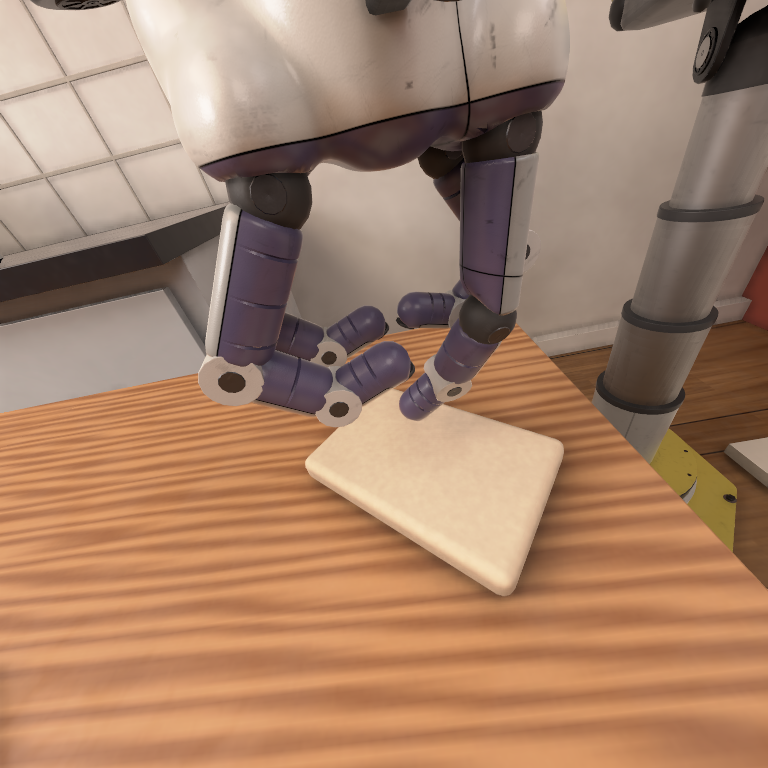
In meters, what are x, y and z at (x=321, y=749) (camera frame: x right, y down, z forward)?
(-0.030, 0.175, 0.148)

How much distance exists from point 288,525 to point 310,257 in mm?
1202

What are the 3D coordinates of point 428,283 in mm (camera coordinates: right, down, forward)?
(194, -438, 1339)

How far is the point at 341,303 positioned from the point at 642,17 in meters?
1.10

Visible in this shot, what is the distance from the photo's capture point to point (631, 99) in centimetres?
101.6

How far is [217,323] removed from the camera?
0.13 meters

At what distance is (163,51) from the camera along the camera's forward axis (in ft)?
0.31

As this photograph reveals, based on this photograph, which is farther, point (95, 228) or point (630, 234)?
point (630, 234)

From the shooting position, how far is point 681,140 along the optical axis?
1.09 m

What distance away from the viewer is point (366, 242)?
122.7 cm

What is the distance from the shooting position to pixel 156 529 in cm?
26.7

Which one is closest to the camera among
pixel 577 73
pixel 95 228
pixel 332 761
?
pixel 332 761

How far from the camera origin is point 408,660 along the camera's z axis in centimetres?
16.7

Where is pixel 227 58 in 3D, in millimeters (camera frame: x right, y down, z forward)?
(-43, -89, 84)

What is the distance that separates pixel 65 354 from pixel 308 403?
0.85 meters

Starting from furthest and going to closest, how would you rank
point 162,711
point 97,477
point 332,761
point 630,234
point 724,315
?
1. point 724,315
2. point 630,234
3. point 97,477
4. point 162,711
5. point 332,761

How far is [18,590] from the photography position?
24.6cm

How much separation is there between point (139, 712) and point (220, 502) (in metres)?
0.13

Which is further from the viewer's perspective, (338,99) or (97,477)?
(97,477)

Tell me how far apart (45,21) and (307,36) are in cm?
139.3

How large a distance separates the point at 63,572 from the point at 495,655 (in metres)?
0.33

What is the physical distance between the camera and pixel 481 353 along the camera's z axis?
0.576ft

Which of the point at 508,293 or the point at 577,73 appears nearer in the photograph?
the point at 508,293
